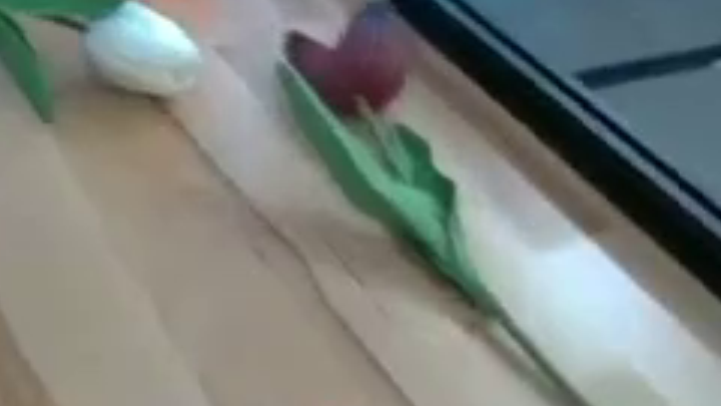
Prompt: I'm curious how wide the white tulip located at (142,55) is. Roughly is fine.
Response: Approximately 5cm

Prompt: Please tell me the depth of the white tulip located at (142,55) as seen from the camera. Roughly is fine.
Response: Approximately 38cm

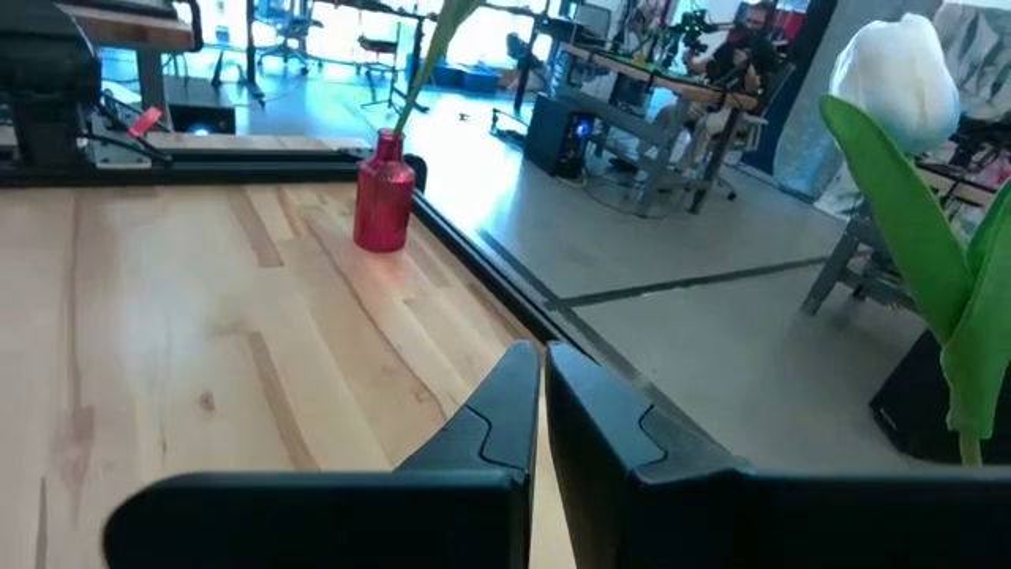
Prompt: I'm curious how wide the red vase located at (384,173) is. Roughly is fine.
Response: Approximately 6cm

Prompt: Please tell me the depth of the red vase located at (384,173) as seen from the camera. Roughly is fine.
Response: Approximately 54cm

